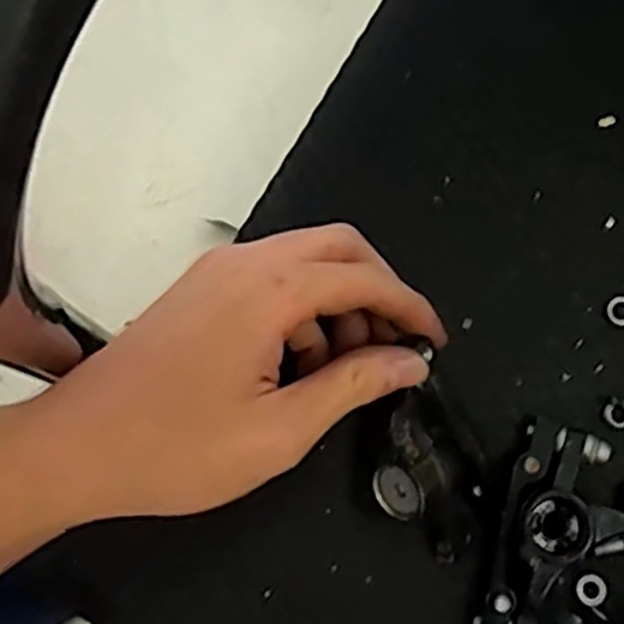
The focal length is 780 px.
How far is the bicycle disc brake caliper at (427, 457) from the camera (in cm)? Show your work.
Opposite edges: (432, 374), (432, 552)
Real span: about 6.9 cm
Span in the image = 552 - 374 = 178 px
Distance from the camera = focal length * real span / span in the image = 780 * 6.9 / 178 = 30.2 cm
